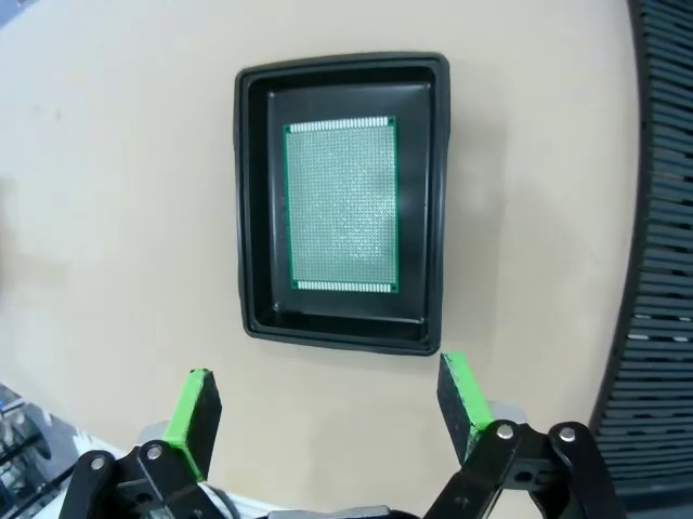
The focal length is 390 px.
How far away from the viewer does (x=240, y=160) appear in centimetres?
24.6

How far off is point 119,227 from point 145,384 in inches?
6.35

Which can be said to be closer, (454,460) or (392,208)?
(392,208)

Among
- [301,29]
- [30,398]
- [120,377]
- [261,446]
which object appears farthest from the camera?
[30,398]

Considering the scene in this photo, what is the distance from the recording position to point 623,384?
0.223 metres

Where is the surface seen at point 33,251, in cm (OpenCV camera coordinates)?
(-38.3, -2.0, 36.8)

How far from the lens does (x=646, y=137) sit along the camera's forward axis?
194 mm

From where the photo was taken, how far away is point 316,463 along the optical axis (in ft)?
1.059

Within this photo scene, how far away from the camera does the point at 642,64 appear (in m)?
0.185

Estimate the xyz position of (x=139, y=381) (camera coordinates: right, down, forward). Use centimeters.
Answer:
(-21.7, 11.8, 35.7)

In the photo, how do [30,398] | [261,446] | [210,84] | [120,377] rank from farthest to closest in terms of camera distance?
[30,398], [120,377], [261,446], [210,84]

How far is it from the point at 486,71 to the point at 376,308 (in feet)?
0.592

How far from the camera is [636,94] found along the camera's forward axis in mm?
200

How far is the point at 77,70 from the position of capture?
0.993ft

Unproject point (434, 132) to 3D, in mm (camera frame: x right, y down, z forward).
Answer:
(53, -82, 225)

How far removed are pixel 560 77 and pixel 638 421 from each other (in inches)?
10.12

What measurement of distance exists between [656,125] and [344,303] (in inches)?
9.90

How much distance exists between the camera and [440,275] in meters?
0.233

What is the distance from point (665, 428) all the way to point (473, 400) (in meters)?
0.257

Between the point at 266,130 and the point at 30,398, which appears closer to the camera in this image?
the point at 266,130

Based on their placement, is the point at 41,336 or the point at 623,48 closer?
the point at 623,48

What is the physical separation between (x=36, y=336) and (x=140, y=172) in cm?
30.8

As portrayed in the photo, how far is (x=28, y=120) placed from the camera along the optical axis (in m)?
0.334
